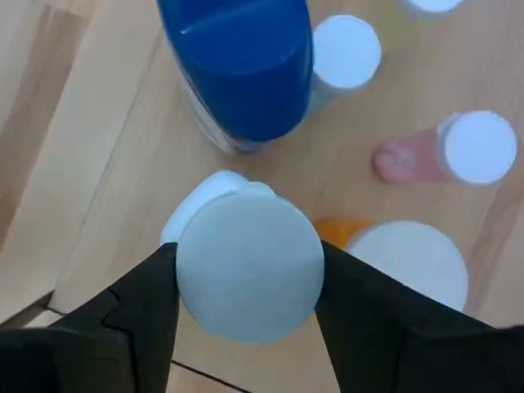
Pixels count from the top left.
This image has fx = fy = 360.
Operator: Moving your eyes upward from the bottom of the picture, which do you hit first: the white cap at column 248, row 249 or the blue-capped bottle at column 239, row 33?
1) the white cap
2) the blue-capped bottle
Robot: 1
Operator: If the image is read out row by row starting from the top, is the white cap at column 248, row 249 reached before the blue-capped bottle at column 239, row 33?
1) no
2) yes
Robot: 1
